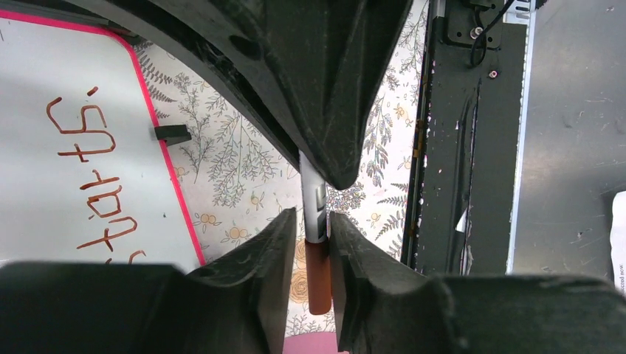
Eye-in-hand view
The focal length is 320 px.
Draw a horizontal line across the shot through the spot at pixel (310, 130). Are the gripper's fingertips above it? No.
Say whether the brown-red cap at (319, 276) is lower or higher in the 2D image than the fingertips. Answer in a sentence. The brown-red cap at (319, 276) is lower in the 2D image.
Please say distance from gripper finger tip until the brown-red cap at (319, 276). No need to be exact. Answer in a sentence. The brown-red cap at (319, 276) is 3 cm away.
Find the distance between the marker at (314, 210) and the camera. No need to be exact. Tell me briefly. Roughly 13 cm from the viewpoint.
